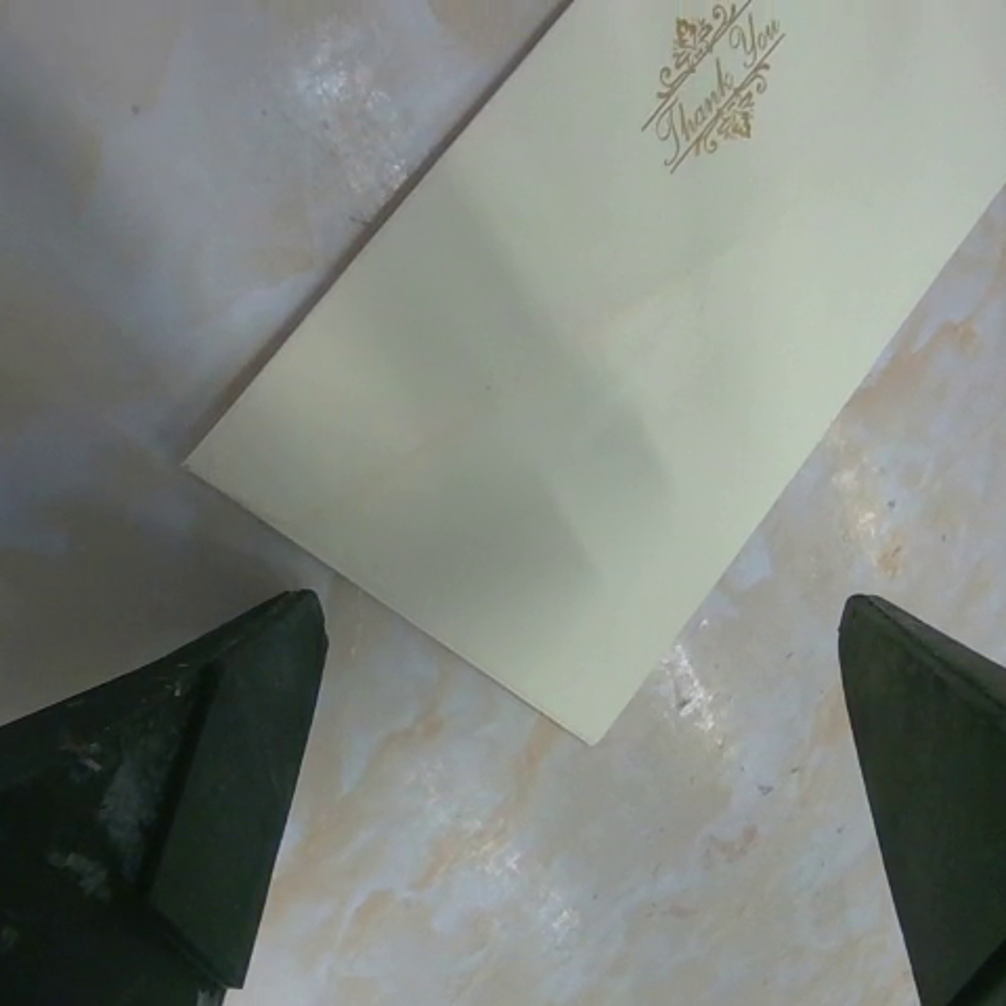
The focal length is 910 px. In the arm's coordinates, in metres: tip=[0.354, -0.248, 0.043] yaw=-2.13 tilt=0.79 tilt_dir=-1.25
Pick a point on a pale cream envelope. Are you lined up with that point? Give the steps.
Pale cream envelope: pixel (522, 430)
Going straight down, the gripper lands at: (492, 570)
Offset right in the picture ≈ 0.007 m
Offset up in the picture ≈ 0.027 m
Picture right, in the arm's axes = (cos(yaw), sin(yaw)) = (cos(-2.13), sin(-2.13)) = (-0.531, -0.848)
Picture up, in the arm's axes = (-sin(yaw), cos(yaw)) = (0.848, -0.531)
Move = offset right × picture right + offset up × picture up = 0.007 × (-0.531, -0.848) + 0.027 × (0.848, -0.531) = (0.019, -0.020) m
Target = tip + move = (0.354, -0.248) + (0.019, -0.020) = (0.373, -0.268) m
Length of the move = √(0.019² + (-0.020)²) = 0.028 m
Lined up (within 0.02 m)? 0.028 ≥ 0.02, so no
